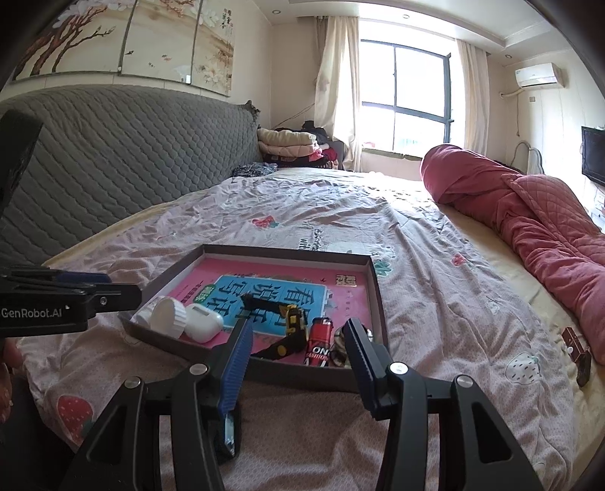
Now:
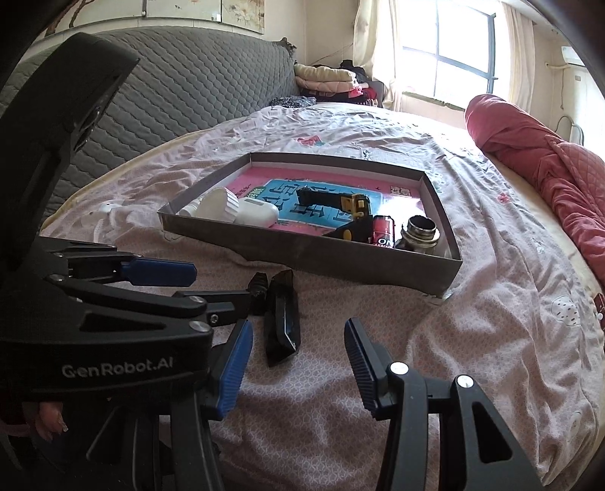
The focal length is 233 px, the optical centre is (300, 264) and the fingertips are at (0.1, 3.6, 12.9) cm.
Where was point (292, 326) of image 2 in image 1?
[232, 434]
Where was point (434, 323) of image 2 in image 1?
[362, 426]
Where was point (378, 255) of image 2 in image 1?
[306, 372]
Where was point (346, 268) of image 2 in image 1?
[281, 380]
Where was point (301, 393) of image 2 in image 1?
[242, 487]
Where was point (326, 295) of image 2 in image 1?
[265, 402]
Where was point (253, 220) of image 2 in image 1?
[199, 332]
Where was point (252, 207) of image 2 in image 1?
[198, 318]
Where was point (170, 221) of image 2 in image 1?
[129, 326]
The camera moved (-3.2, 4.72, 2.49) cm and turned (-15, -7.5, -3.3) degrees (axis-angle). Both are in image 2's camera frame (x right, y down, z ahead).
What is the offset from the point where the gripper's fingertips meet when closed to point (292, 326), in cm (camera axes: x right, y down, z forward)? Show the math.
Same point in image 1: (232, 434)
Lens distortion: too large to triangulate
Depth by eye ~ 14.2 cm
Right of the camera = (x - centre x) * depth / focal length = (292 - 300) * 14.2 / 233 = -0.5 cm
Down from the camera = (y - centre y) * depth / focal length = (326 - 264) * 14.2 / 233 = 3.8 cm
From the fingertips = (right, down, depth) - fingertips = (-0.5, 3.8, 14.2) - (0.1, 3.6, 12.9) = (-0.6, 0.2, 1.3) cm
If I closed now, would that point be between the fingertips? maybe
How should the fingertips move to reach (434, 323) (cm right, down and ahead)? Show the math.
Same point in image 1: (362, 426)
Lens distortion: too large to triangulate
Depth by eye ~ 14.1 cm
Right of the camera ~ 9.5 cm
Down from the camera ~ 4.2 cm
From the fingertips = (right, down, depth) - fingertips = (9.5, 4.2, 14.1) - (0.1, 3.6, 12.9) = (9.4, 0.6, 1.2) cm
If I closed now, would that point be between the fingertips? no
